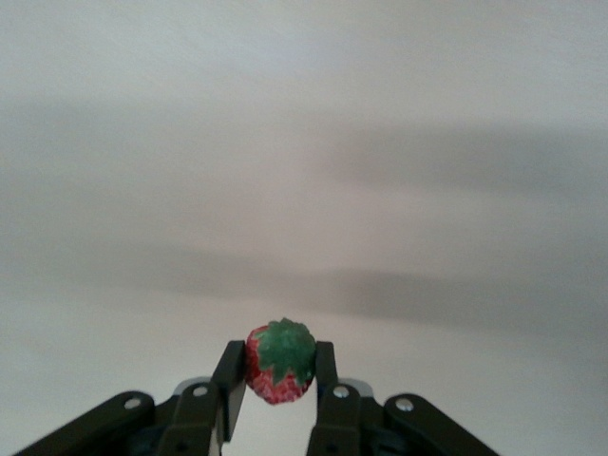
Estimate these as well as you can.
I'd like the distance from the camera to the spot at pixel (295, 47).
0.198 meters

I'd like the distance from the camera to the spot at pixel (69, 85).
0.220 meters

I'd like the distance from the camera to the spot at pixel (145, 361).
0.293 meters

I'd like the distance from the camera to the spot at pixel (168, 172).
0.233 meters

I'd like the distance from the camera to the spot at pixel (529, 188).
0.210 meters

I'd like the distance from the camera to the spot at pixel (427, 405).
0.109 meters

